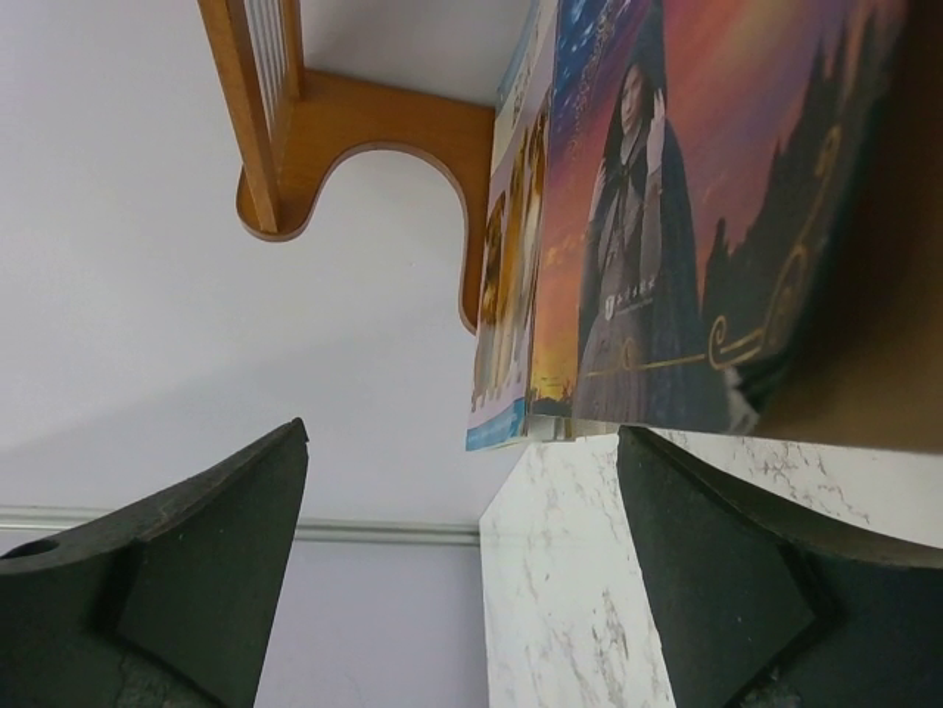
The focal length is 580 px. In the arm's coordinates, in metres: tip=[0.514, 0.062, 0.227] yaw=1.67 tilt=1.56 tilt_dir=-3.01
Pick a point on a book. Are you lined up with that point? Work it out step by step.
Book: at (712, 121)
Spot straight below the gripper: (580, 449)
Gap right in the picture ~ 0.081 m
Gap up in the picture ~ 0.026 m
Picture right, in the arm's axes = (cos(yaw), sin(yaw)) = (cos(1.67), sin(1.67)) = (-0.099, 0.995)
Picture up, in the arm's axes = (-sin(yaw), cos(yaw)) = (-0.995, -0.099)
Move = gap right * picture right + gap up * picture up = 0.081 * (-0.099, 0.995) + 0.026 * (-0.995, -0.099) = (-0.034, 0.078) m
Target = tip + move = (0.514, 0.062) + (-0.034, 0.078) = (0.480, 0.140) m
Distance to move = sqrt((-0.034)**2 + 0.078**2) = 0.085 m
Lined up (within 0.02 m)? 0.085 >= 0.02, so no
